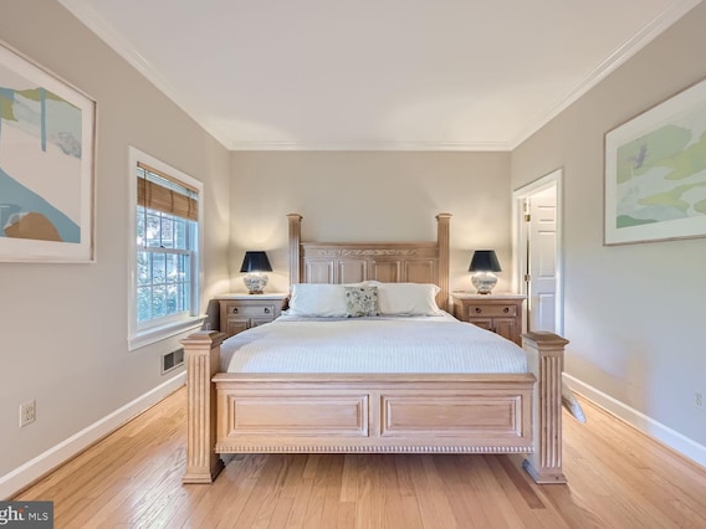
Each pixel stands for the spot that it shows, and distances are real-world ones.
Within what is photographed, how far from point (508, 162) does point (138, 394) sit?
459 cm

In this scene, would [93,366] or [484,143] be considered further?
[484,143]

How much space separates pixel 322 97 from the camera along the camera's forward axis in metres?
3.08

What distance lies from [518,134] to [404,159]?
4.45 ft

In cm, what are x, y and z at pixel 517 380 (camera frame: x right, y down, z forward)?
(89, 63, 176)

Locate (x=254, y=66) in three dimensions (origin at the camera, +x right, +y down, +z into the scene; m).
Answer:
(-0.76, -1.54, 2.62)

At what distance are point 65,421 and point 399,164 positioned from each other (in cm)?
385

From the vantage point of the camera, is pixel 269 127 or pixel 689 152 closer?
pixel 689 152

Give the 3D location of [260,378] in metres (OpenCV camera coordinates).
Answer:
(-0.50, 0.62, 1.83)

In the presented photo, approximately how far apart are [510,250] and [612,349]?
189 centimetres

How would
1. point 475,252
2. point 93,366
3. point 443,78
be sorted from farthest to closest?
point 475,252
point 443,78
point 93,366

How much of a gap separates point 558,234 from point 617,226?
0.73 meters

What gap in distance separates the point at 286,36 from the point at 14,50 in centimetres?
143

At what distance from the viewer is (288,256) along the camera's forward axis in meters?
4.27

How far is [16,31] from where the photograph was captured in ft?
5.75

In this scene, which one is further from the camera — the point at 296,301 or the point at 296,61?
the point at 296,301

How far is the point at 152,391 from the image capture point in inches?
110

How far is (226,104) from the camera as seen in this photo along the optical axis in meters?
3.27

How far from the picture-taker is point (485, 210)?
4.21m

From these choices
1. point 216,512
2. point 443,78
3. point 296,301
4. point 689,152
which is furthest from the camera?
point 296,301

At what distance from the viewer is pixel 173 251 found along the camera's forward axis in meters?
3.25

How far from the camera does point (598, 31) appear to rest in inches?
84.9

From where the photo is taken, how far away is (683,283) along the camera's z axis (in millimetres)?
1949
